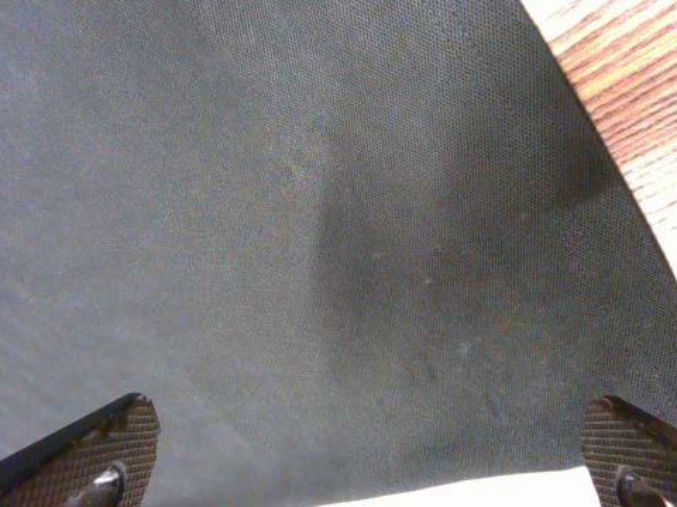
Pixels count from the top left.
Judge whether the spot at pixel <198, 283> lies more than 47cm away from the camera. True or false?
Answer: False
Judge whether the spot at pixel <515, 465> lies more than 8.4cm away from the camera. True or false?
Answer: True
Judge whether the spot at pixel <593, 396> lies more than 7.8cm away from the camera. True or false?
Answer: True
